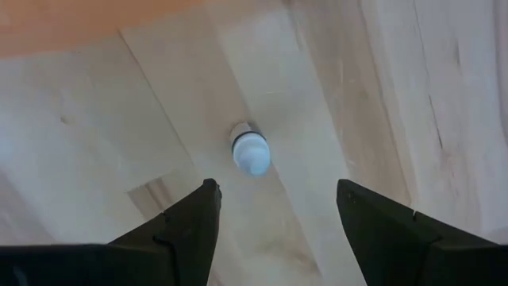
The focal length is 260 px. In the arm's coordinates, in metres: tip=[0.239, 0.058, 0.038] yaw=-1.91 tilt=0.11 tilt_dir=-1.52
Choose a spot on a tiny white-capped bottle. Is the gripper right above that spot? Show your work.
Tiny white-capped bottle: pixel (250, 148)
Spot straight below the gripper: (270, 163)
Offset right in the picture ≈ -0.011 m
Offset up in the picture ≈ 0.009 m
Picture right, in the arm's axes = (cos(yaw), sin(yaw)) = (cos(-1.91), sin(-1.91)) = (-0.333, -0.943)
Picture up, in the arm's axes = (-sin(yaw), cos(yaw)) = (0.943, -0.333)
Move = offset right * picture right + offset up * picture up = -0.011 * (-0.333, -0.943) + 0.009 * (0.943, -0.333) = (0.012, 0.007) m
Target = tip + move = (0.239, 0.058) + (0.012, 0.007) = (0.251, 0.065) m
Length of the move = sqrt(0.012^2 + 0.007^2) = 0.014 m
Lined up (within 0.02 m)? 0.014 < 0.02, so yes
